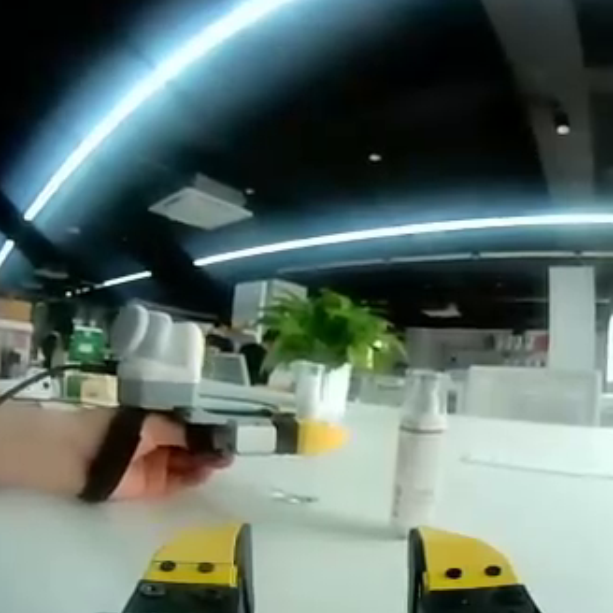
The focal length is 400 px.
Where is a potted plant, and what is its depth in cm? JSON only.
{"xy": [329, 329], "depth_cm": 95.4}
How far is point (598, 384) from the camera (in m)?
1.019
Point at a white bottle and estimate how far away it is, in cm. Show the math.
Pixel: (425, 412)
Endpoints: (398, 450), (443, 454)
Apparent size = sqrt((443 - 398)**2 + (454 - 450)**2) = 45 px
True size ~ 3.2 cm
Distance from the camera = focal length * true size / apparent size = 400 * 3.2 / 45 = 28.4 cm
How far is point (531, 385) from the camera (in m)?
1.166
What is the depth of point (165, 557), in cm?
7.8
